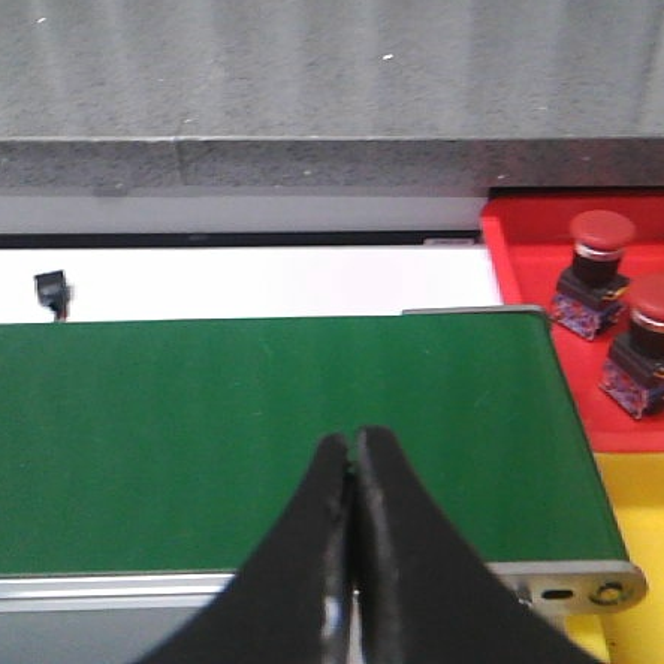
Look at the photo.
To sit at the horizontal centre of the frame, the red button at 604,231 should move left.
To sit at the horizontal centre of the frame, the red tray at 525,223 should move left.
